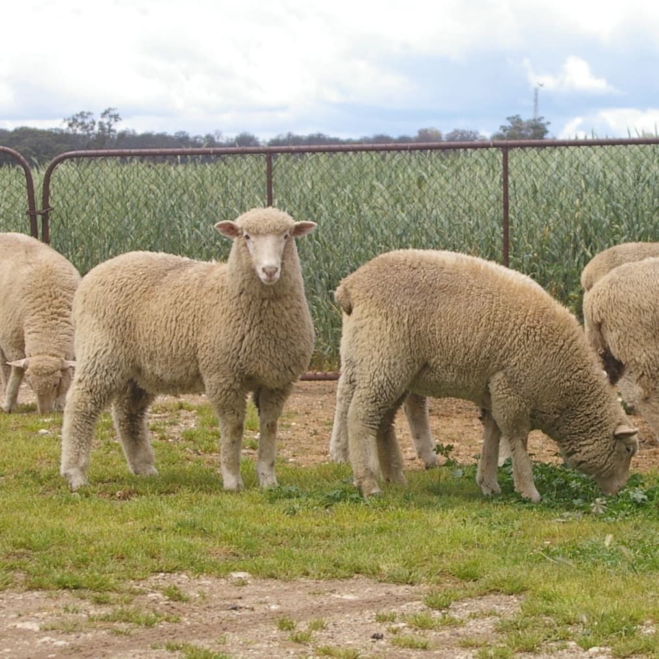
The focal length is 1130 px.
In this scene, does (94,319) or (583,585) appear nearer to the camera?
(583,585)

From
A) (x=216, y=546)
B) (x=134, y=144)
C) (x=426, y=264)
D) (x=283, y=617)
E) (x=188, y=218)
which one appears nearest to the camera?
(x=283, y=617)

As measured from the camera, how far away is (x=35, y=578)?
550 centimetres

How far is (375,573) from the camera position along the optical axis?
5.70 meters

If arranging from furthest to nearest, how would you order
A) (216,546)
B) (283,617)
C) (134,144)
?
(134,144), (216,546), (283,617)

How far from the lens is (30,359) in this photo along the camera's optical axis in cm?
1010

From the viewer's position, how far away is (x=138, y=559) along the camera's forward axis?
19.1 feet

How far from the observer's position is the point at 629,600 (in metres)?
5.09

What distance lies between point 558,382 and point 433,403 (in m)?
4.15

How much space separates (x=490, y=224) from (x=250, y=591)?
7953 millimetres

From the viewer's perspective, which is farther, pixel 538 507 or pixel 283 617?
pixel 538 507

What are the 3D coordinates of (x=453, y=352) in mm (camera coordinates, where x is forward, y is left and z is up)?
(7094, -778, -148)

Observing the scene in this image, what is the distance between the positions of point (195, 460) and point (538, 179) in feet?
21.1

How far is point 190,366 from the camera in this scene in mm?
7539

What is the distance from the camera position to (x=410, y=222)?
41.9 ft

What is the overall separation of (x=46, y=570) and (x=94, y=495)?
1762 mm

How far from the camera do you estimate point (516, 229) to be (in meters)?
12.7

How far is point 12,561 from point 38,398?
4.57 meters

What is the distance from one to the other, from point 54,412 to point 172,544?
462 centimetres

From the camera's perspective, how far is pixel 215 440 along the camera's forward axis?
9.38 meters

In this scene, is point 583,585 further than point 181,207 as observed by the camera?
No

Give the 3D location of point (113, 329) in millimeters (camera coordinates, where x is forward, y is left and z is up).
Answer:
(7703, 1477, 0)

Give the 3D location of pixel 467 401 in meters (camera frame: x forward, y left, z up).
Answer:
(11.45, -1.40, -0.73)
